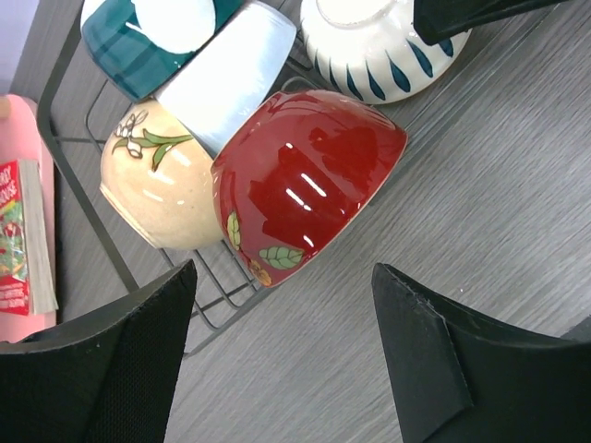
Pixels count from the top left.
From this vantage point, how far off is the spot at pixel (208, 242)?

~0.220 m.

From this vantage point, how far off is the spot at pixel (187, 106)?

~0.205 m.

What's the camera depth reading for the spot at pixel (178, 361)?

~0.120 m.

Is the spot at pixel (261, 305) less than 0.78 m from the camera? (yes/no)

Yes.

